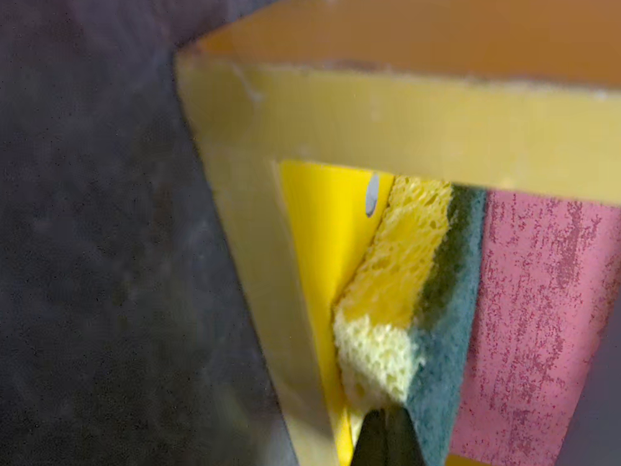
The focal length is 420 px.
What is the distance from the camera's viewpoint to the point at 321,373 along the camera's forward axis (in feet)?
0.288

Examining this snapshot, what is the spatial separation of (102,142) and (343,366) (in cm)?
6.4

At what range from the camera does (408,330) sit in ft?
0.277

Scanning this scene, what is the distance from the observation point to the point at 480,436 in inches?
25.64

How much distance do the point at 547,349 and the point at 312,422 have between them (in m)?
0.500

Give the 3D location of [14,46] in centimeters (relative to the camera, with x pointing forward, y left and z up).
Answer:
(4.0, 2.5, 1.5)

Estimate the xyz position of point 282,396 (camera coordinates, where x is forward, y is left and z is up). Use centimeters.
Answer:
(9.8, 0.5, -3.3)

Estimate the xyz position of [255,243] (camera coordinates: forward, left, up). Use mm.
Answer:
(70, 8, -1)

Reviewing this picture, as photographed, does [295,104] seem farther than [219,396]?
No

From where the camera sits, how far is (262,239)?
2.70 inches

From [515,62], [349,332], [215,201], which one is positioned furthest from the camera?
[349,332]

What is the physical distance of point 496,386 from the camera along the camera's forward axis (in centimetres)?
57.3

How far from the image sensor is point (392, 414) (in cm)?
9.1

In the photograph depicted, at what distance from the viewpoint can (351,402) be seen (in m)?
0.100

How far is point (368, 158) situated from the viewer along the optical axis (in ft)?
0.165

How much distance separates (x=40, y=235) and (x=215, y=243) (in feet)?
0.087

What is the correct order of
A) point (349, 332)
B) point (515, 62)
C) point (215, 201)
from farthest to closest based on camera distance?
point (349, 332) > point (215, 201) > point (515, 62)

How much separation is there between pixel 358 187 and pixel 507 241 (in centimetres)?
40.5

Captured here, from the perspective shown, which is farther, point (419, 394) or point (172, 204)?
point (419, 394)

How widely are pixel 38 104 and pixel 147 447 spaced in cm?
4.4

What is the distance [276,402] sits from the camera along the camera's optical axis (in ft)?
0.327

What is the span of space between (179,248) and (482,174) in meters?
0.042
